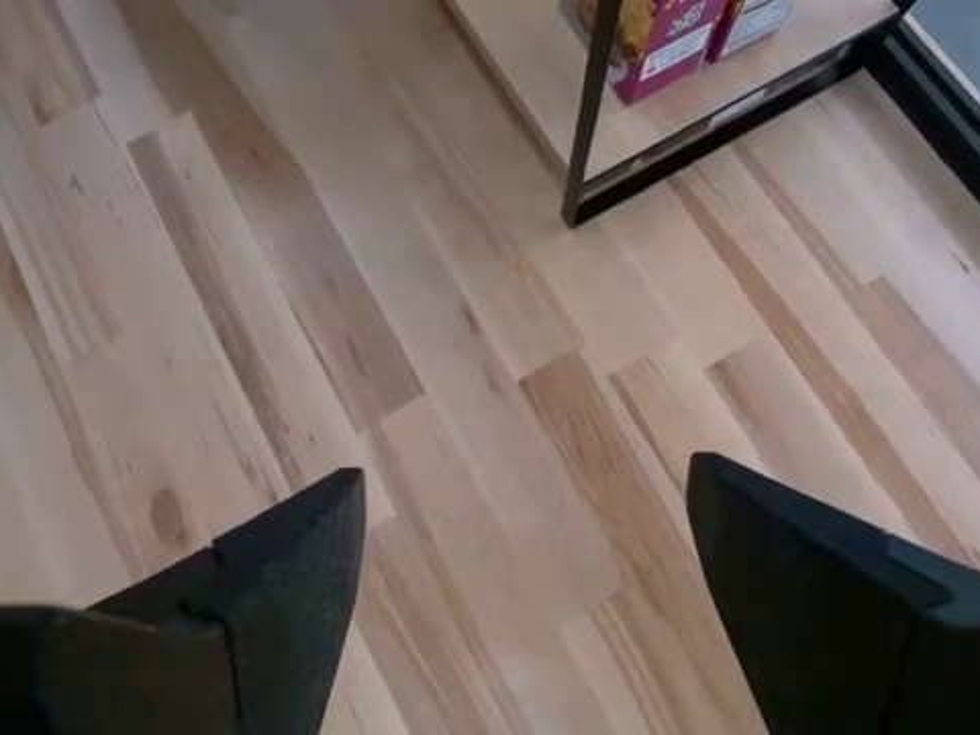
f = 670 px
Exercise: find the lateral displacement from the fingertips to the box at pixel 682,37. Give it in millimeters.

right: 88

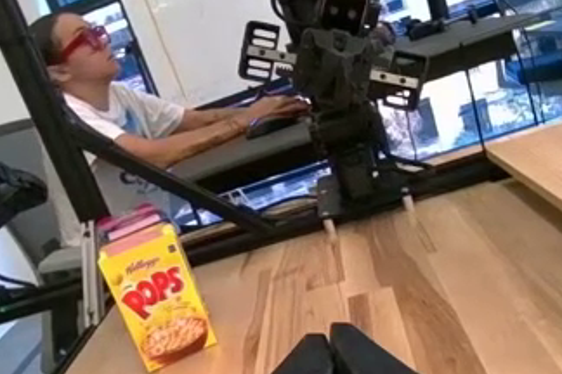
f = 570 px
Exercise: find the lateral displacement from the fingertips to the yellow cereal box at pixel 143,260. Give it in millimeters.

left: 132

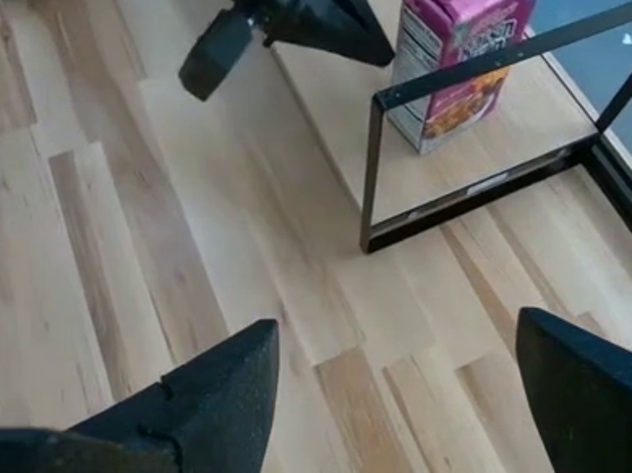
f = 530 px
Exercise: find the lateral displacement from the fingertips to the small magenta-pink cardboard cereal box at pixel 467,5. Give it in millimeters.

right: 52

